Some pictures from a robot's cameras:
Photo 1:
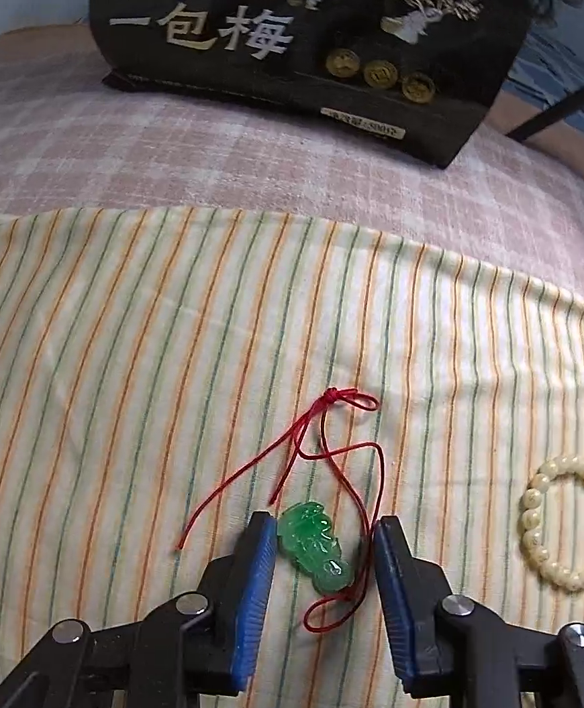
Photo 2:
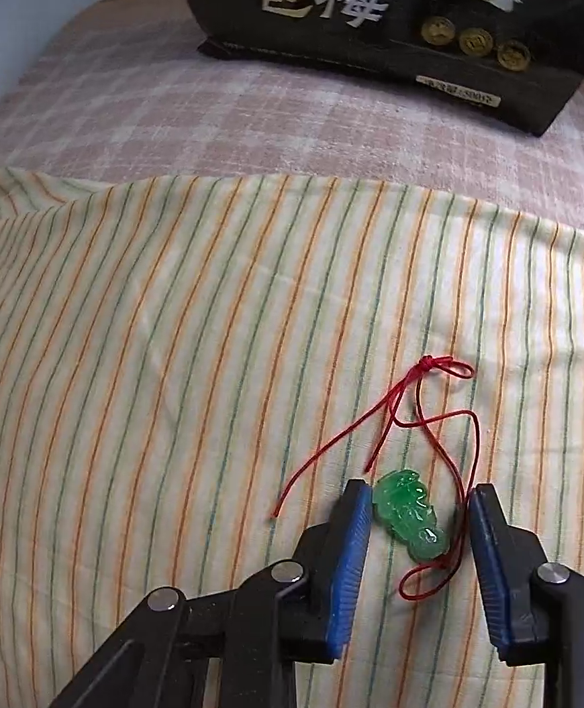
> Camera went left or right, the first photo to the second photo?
left
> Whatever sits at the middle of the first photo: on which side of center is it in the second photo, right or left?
right
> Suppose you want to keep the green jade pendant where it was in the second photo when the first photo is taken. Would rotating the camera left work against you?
no
